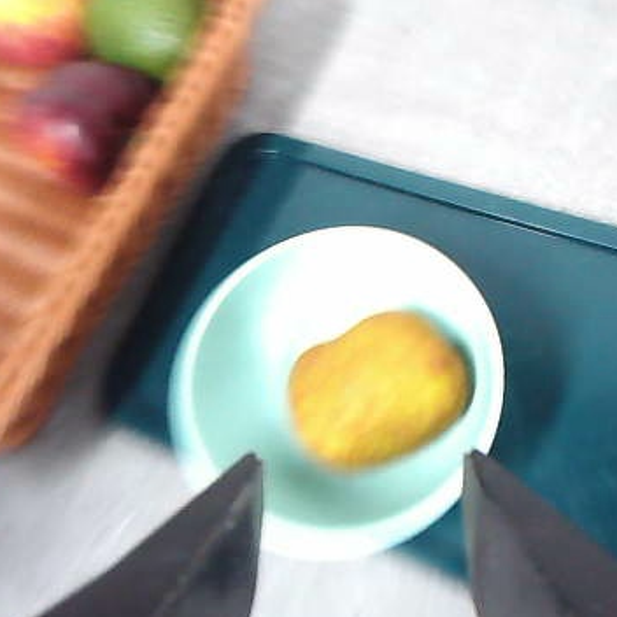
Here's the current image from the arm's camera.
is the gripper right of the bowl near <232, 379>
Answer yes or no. Yes
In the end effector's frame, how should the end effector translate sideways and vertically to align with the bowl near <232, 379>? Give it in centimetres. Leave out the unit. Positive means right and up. -5.1, -7.5
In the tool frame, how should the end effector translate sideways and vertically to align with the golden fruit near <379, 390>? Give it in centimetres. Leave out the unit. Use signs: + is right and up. 0.7, -6.6
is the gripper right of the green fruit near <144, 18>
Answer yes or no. Yes
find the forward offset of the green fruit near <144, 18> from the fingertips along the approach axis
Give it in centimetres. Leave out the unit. 27.4
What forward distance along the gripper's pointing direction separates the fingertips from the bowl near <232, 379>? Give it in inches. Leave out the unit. 6.9
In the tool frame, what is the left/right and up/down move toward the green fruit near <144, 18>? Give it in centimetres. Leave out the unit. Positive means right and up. -9.7, 5.6
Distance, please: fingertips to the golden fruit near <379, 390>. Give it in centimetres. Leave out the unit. 16.3
